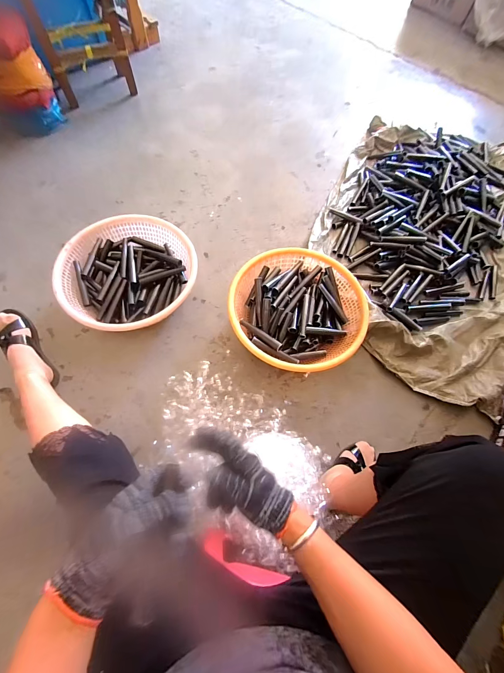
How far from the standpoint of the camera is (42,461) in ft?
1.838

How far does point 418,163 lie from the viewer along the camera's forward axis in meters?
1.127

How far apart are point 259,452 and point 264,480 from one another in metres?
0.314

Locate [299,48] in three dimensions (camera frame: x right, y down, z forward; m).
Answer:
(0.274, -1.671, 1.615)

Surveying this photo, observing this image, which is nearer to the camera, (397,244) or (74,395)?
(74,395)

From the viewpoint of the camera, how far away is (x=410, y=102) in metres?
1.446

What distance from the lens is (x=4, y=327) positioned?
2.354ft

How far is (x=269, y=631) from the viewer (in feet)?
1.047

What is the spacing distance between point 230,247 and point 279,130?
738mm

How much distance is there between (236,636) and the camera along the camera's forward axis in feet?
1.041

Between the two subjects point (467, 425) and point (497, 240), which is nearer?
point (467, 425)

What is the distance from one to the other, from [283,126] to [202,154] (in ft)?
1.425

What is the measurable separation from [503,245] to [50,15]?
2.000m

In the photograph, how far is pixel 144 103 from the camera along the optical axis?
4.377 ft

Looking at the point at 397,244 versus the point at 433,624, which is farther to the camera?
the point at 397,244

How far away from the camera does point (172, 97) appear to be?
1364 mm

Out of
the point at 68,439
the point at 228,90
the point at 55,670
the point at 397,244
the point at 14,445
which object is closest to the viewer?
the point at 55,670

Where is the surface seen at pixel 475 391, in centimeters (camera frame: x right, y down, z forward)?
(66.5, 16.5, 82.8)

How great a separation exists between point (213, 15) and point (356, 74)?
0.914 meters

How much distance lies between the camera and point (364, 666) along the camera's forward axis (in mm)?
274

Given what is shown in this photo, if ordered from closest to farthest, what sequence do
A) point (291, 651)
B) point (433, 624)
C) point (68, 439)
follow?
point (291, 651)
point (433, 624)
point (68, 439)

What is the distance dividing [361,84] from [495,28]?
2.908ft

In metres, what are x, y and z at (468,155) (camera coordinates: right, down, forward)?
(0.932, -0.776, 1.197)
